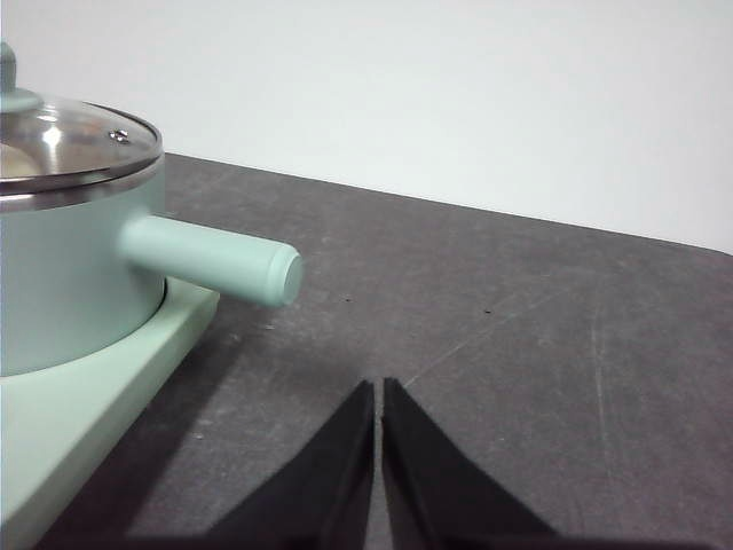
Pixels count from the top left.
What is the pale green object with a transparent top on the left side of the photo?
It is a cooking pot with a lid.

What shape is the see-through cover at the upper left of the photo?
It is round.

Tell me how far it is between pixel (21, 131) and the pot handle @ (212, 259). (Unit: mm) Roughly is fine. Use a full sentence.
The distance separating pixel (21, 131) and the pot handle @ (212, 259) is roughly 111mm.

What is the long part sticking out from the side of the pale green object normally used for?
It is normally used for holding and lifting the object.

